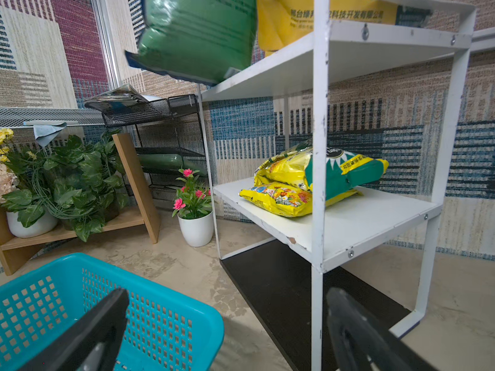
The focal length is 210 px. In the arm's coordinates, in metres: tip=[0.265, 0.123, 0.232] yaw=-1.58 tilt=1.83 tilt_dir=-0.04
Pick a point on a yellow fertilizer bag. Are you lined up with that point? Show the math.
Yellow fertilizer bag: pixel (285, 17)
Going straight down, the gripper lands: below the image
Error right in the image ≈ 0.068 m
Error up in the image ≈ 0.128 m
Image right, in the arm's axes = (cos(yaw), sin(yaw)) = (cos(-1.58), sin(-1.58)) = (-0.009, -1.000)
Image up, in the arm's axes = (-sin(yaw), cos(yaw)) = (1.000, -0.009)
Move = error right × image right + error up × image up = 0.068 × (-0.009, -1.000) + 0.128 × (1.000, -0.009) = (0.127, -0.069) m
New position = tip + move = (0.265, 0.123) + (0.127, -0.069) = (0.392, 0.054) m
Length of the move = √(0.127² + (-0.069)²) = 0.145 m
Lined up (within 0.02 m)? 0.145 ≥ 0.02, so no
